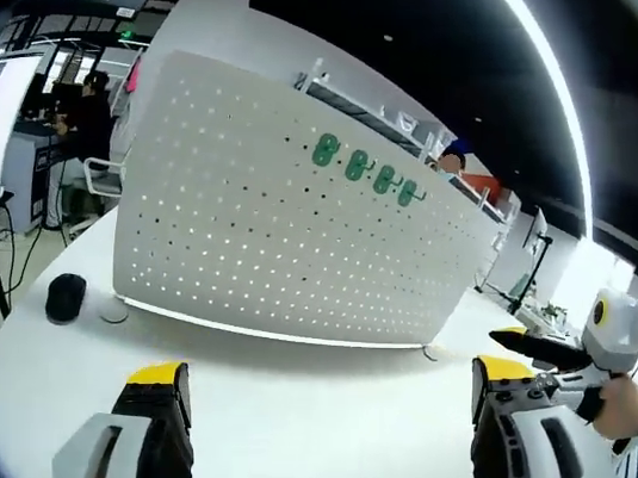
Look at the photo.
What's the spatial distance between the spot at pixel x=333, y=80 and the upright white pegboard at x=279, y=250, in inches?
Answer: 113.3in.
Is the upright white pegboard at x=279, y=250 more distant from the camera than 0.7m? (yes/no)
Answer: No.
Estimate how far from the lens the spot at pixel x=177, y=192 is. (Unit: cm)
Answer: 28.3cm.
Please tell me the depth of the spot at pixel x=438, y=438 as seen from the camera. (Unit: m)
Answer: 0.289m.
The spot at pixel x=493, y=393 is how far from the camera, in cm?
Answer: 6.2cm.
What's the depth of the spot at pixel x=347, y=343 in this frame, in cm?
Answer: 47.9cm.
